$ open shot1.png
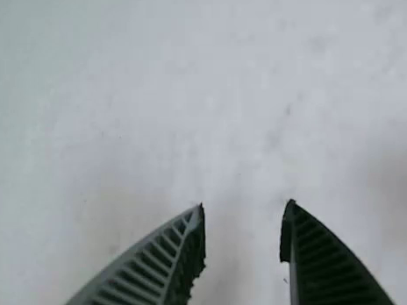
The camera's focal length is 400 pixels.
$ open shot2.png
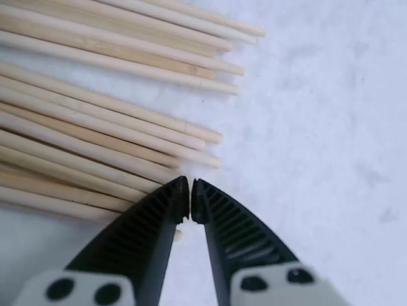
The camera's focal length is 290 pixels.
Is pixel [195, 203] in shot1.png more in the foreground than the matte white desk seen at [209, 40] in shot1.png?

yes

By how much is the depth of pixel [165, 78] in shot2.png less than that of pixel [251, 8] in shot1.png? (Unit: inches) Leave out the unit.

2.8

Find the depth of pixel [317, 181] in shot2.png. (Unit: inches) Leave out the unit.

7.2

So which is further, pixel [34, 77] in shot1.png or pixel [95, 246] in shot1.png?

pixel [34, 77] in shot1.png

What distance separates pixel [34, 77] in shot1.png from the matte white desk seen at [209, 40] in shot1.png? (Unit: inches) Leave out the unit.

4.8

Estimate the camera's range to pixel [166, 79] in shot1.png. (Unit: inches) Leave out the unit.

8.9

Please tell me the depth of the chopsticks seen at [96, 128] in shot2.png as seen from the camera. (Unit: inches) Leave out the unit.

5.8

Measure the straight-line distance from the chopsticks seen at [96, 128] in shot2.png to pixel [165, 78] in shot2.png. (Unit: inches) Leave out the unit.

1.8

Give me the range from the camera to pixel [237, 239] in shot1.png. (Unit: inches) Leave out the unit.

6.8

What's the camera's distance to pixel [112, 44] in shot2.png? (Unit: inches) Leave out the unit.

6.0

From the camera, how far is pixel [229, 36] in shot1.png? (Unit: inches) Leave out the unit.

8.8

